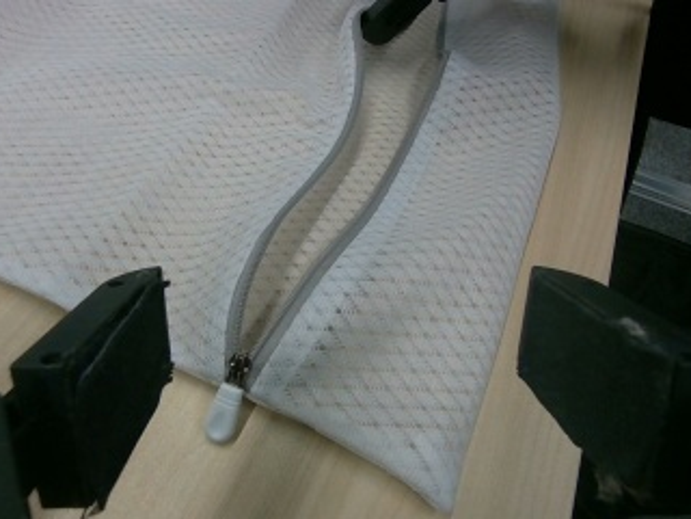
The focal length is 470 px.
How far apart, point to point, are the point at (221, 390) and the point at (201, 459), in m? No need to be exact.

~0.02 meters

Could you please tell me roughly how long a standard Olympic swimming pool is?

50 metres

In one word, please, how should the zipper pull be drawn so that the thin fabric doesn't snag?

Gently

Less than 0.31 meters between the lens and the point at (221, 390)? (yes/no)

Yes

Taking the zipper at (236, 370) as the reference, how far behind it is the point at (437, 264) in depth, in m? No need to be exact.

~0.04 meters

distance the zipper at (236, 370) and the point at (640, 386)
Report lengths in m. No need to be exact.

~0.11 meters

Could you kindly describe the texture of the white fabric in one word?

Mesh

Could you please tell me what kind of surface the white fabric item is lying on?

A light wooden surface

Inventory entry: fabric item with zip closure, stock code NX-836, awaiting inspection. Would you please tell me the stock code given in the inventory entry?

The stock code is NX-836.

